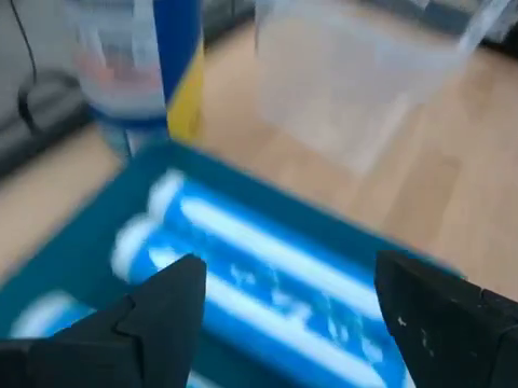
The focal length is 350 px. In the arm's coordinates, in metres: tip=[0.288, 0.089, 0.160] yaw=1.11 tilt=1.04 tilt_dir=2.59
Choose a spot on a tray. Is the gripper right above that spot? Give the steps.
Tray: pixel (136, 185)
Where the gripper would land: (239, 374)
Gap right in the image ~ -0.088 m
Gap up in the image ~ 0.127 m
Image right, in the arm's axes = (cos(yaw), sin(yaw)) = (cos(1.11), sin(1.11)) = (0.445, 0.896)
Image up, in the arm's axes = (-sin(yaw), cos(yaw)) = (-0.896, 0.445)
Move = gap right * image right + gap up * image up = -0.088 * (0.445, 0.896) + 0.127 * (-0.896, 0.445) = (-0.153, -0.022) m
Target = tip + move = (0.288, 0.089) + (-0.153, -0.022) = (0.135, 0.067) m
Length of the move = sqrt((-0.153)**2 + (-0.022)**2) = 0.155 m
Lined up (within 0.02 m)? 0.155 >= 0.02, so no
